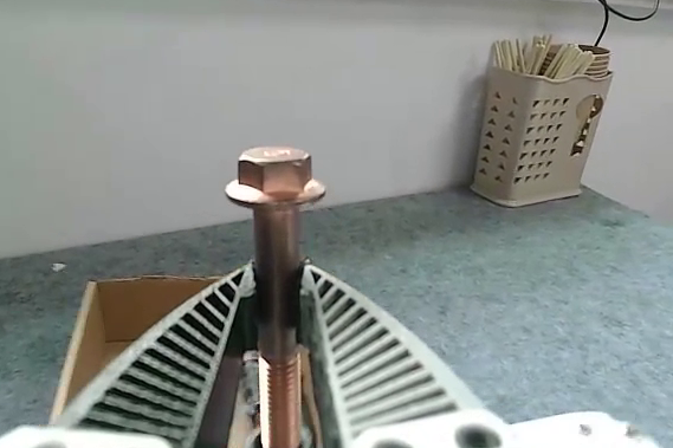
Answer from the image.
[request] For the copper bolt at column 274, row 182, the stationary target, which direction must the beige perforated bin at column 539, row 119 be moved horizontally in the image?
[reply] left
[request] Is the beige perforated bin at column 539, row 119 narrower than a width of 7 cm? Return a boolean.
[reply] false
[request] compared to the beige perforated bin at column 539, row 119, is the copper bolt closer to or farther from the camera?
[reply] closer
